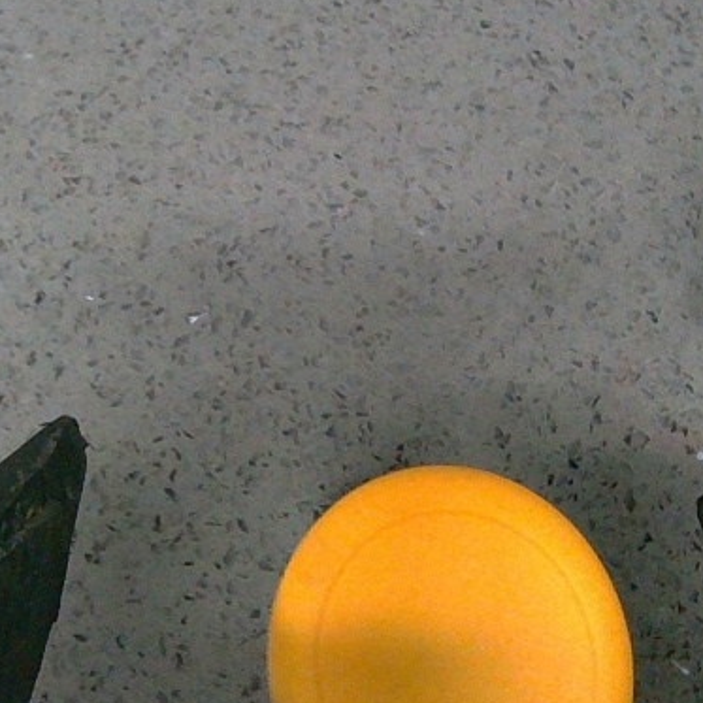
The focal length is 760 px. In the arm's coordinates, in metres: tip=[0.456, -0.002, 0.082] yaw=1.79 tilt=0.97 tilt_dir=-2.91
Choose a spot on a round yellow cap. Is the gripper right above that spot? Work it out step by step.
Round yellow cap: pixel (447, 590)
Spot straight below the gripper: (356, 495)
Error right in the picture ≈ 0.005 m
Error up in the picture ≈ -0.022 m
Picture right, in the arm's axes = (cos(yaw), sin(yaw)) = (cos(1.79), sin(1.79)) = (-0.217, 0.976)
Picture up, in the arm's axes = (-sin(yaw), cos(yaw)) = (-0.976, -0.217)
Move = error right × picture right + error up × picture up = 0.005 × (-0.217, 0.976) + (-0.022) × (-0.976, -0.217) = (0.020, 0.010) m
Goal = tip + move = (0.456, -0.002) + (0.020, 0.010) = (0.476, 0.008) m
Length of the move = √(0.020² + 0.010²) = 0.022 m
Lined up (within 0.02 m)? 0.022 ≥ 0.02, so no
